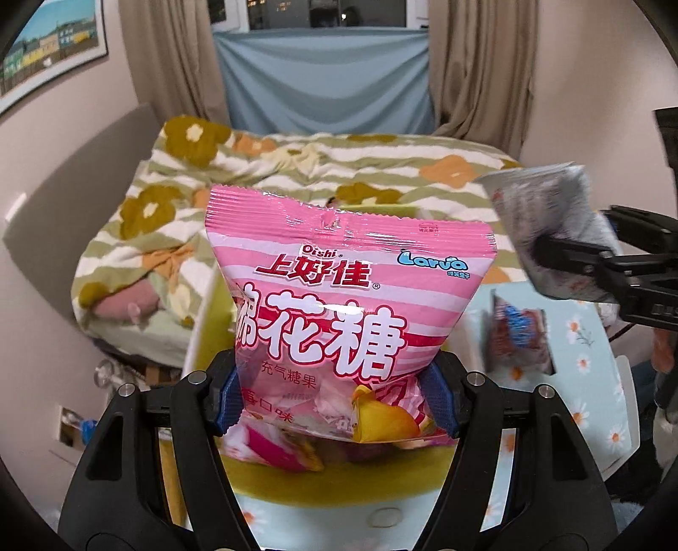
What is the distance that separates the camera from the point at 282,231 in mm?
91

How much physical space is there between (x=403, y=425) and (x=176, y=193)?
1.011 metres

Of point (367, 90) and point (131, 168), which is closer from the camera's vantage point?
point (131, 168)

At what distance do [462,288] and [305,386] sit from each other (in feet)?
0.192

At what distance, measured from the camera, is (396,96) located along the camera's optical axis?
4.084 feet

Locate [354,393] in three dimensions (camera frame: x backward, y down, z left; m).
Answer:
(-0.074, 0.042, -0.005)

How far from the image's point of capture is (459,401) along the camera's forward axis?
0.207 ft

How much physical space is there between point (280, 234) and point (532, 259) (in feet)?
0.460

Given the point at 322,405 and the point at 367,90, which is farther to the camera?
the point at 367,90

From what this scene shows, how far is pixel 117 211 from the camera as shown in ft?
2.359

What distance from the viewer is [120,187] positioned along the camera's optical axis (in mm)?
832

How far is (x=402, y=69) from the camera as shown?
1.114 m

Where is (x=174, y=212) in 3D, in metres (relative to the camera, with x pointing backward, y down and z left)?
(-0.741, -0.155, 0.544)

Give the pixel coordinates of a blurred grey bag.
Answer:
(547, 212)

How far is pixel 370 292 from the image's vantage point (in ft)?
0.251

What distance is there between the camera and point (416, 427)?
7.8cm

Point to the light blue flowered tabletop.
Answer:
(593,382)

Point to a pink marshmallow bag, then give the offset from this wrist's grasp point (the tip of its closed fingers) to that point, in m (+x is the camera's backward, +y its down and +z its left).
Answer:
(339, 305), offset (0.055, -0.021, -0.001)

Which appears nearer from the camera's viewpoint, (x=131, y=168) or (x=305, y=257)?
(x=305, y=257)

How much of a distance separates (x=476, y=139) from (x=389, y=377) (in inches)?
60.05
